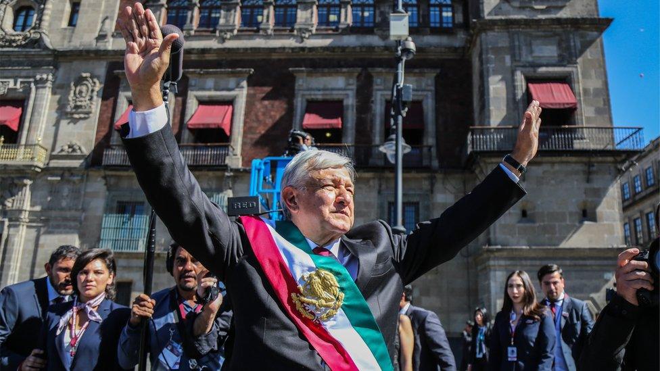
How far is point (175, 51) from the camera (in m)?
2.727
